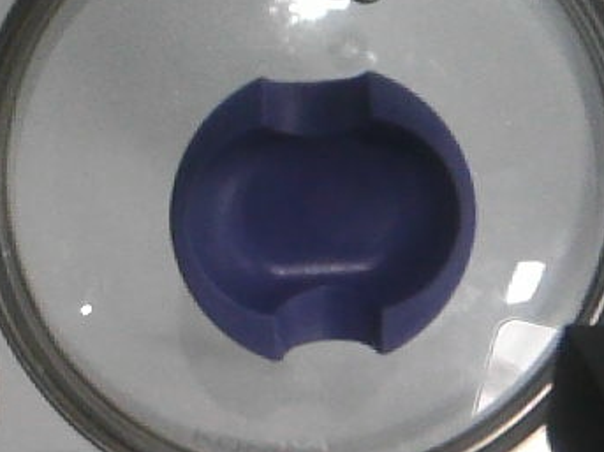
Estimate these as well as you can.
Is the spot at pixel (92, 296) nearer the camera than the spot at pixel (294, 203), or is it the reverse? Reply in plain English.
The spot at pixel (294, 203), it seems.
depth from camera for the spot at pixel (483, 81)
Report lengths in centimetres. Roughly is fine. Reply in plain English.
Close to 23cm.
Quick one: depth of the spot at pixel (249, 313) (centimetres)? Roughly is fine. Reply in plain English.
I'd say 18cm.
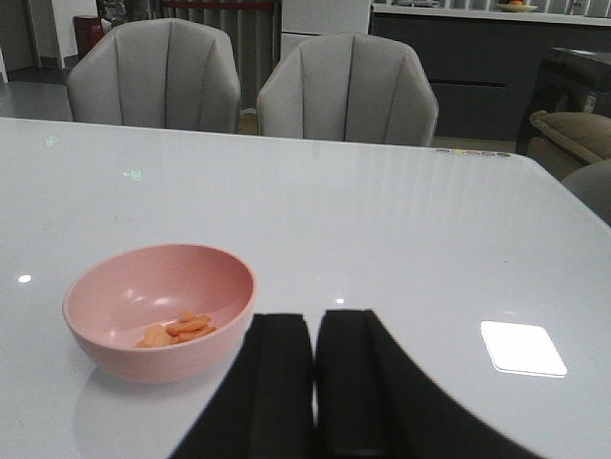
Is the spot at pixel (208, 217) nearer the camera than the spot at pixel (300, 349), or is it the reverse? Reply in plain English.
The spot at pixel (300, 349), it seems.
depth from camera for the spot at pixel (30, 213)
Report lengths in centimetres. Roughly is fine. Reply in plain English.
Close to 57cm.
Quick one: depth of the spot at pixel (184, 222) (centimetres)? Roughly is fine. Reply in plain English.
I'd say 57cm.
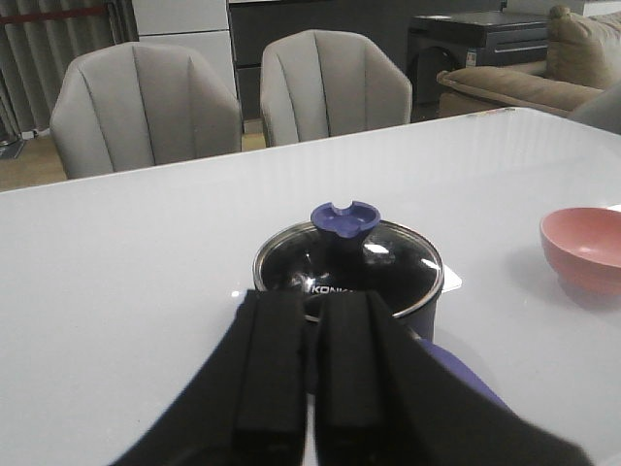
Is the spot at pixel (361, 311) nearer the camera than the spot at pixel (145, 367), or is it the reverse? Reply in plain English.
The spot at pixel (361, 311), it seems.
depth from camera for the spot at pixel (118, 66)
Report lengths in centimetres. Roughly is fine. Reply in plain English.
Close to 130cm.
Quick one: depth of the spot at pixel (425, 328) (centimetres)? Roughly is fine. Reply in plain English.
I'd say 39cm.
